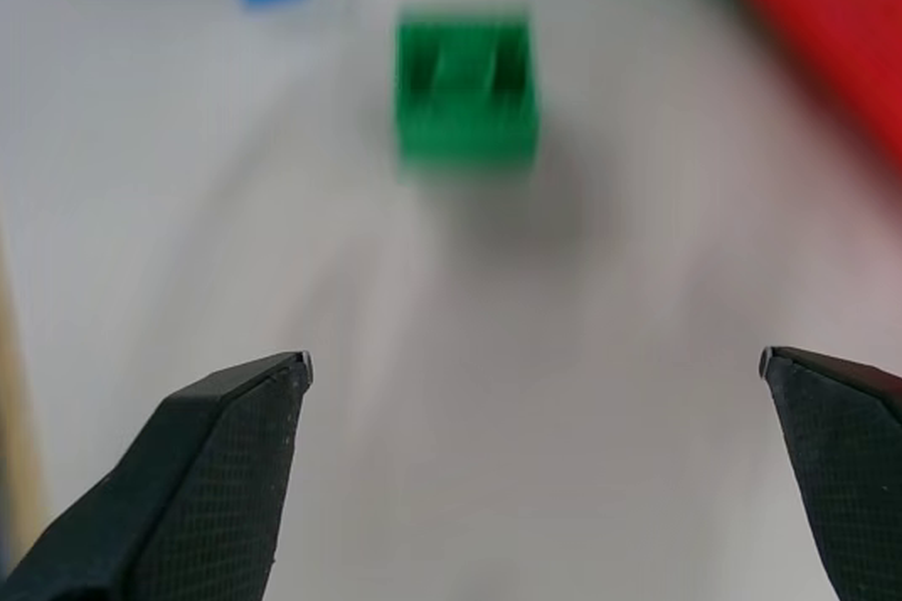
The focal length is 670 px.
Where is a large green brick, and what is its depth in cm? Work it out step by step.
Location: (463, 74)
Edge pixels: (467, 15), (467, 164)
Size in the image = 164 - 15 = 149 px
True size ≈ 3.4 cm
Distance = focal length · true size / size in the image = 670 · 3.4 / 149 = 15.3 cm
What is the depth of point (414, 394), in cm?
14.0
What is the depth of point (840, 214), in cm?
16.2
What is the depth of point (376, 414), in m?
0.137
